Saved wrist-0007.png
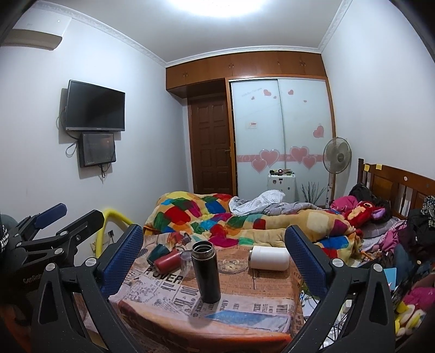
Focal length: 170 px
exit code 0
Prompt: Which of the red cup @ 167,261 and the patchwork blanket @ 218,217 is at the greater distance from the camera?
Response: patchwork blanket

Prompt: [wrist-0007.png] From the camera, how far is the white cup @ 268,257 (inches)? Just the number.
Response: 19.3

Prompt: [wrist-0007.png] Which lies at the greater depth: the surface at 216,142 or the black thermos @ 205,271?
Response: surface at 216,142

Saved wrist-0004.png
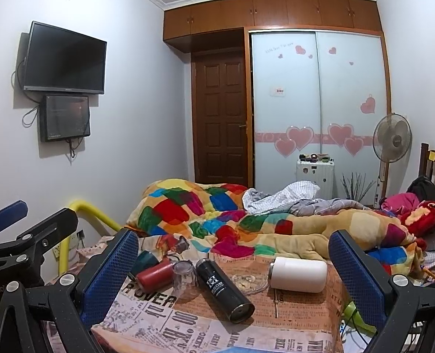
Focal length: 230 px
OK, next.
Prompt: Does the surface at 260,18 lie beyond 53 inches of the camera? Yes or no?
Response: yes

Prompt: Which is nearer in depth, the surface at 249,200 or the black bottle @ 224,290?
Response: black bottle @ 224,290

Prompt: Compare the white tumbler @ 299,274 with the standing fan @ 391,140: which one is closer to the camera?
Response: white tumbler

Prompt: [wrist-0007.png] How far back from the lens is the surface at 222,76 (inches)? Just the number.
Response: 85.6

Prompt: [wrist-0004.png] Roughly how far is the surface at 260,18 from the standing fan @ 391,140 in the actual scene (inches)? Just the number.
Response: 71.5

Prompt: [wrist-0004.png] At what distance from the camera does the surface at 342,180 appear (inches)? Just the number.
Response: 84.2

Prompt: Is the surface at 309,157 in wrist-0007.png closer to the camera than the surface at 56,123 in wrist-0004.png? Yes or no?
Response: no

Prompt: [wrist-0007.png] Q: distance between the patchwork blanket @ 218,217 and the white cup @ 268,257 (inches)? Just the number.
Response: 27.3

